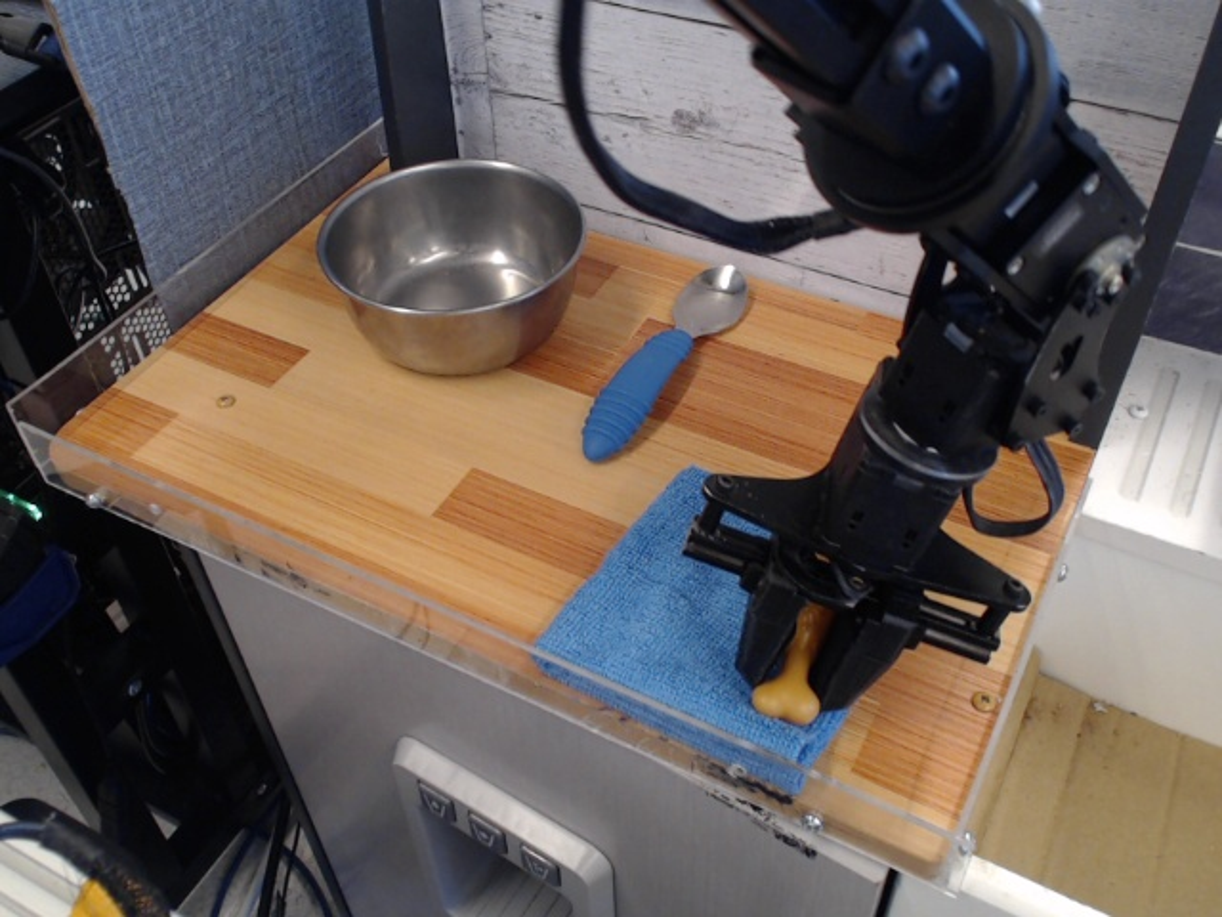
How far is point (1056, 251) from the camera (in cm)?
25.9
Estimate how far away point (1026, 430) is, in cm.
30.8
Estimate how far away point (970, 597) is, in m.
0.349
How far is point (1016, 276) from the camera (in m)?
0.258
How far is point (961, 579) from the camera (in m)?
0.351
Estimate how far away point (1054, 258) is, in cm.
26.1
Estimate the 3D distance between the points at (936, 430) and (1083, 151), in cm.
9.0
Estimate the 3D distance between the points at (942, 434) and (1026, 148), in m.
0.113
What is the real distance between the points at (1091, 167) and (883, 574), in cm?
13.8
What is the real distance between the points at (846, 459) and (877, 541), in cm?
2.8
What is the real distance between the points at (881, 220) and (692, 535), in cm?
15.6
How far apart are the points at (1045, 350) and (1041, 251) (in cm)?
3.3
